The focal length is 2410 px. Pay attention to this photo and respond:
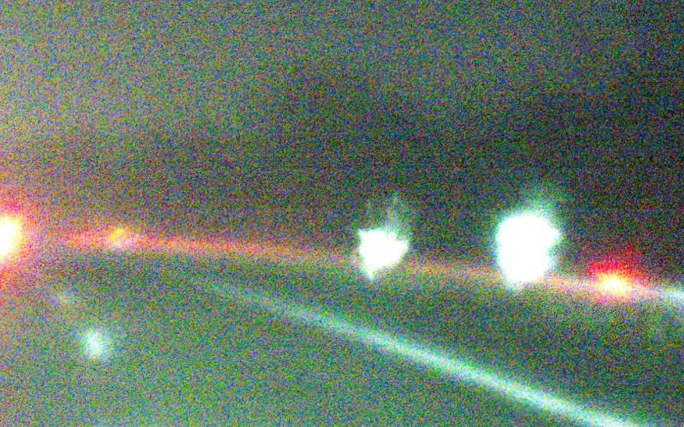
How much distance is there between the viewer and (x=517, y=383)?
77.0 feet

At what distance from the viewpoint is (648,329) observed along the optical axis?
32745mm

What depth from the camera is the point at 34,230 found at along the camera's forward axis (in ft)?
249

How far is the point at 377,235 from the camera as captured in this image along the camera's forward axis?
55423 millimetres

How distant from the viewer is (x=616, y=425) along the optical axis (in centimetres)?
1909

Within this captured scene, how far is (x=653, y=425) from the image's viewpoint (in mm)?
18402

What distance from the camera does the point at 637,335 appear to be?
32434 millimetres

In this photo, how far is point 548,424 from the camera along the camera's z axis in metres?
18.7

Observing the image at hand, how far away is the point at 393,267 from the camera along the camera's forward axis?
181 feet
